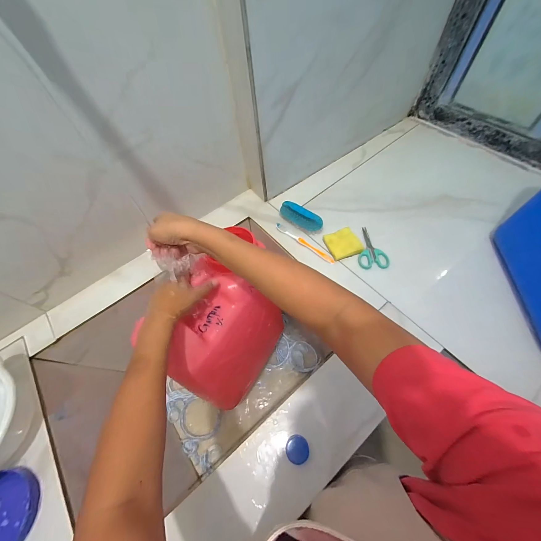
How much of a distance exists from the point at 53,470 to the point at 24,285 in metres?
0.352

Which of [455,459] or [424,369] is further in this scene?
[424,369]

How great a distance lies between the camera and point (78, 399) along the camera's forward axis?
597 millimetres

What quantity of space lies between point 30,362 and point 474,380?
743mm

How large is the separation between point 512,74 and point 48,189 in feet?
3.519

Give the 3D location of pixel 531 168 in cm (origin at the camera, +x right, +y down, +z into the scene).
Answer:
(70.3, -27.4, 65.5)

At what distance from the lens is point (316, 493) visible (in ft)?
1.252

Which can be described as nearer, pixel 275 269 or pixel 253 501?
pixel 275 269

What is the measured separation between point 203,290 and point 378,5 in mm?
663

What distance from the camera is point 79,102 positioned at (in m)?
0.377

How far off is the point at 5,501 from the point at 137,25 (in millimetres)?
806

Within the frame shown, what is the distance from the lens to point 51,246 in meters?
0.487

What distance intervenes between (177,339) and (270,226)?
0.363 m

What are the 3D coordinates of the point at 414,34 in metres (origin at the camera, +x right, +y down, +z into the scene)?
(0.367, -0.600, 0.620)

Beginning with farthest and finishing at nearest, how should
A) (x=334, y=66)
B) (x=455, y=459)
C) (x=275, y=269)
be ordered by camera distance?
1. (x=334, y=66)
2. (x=275, y=269)
3. (x=455, y=459)

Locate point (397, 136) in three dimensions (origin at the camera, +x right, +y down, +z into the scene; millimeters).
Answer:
(418, -439, 799)

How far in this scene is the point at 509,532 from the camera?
0.412 feet

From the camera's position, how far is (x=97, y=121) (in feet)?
1.324

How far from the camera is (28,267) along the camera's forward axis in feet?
1.603

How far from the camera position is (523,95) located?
607mm

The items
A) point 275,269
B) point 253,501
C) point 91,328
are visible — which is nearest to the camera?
point 275,269

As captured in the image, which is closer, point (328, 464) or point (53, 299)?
point (328, 464)

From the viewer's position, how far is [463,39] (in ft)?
2.075
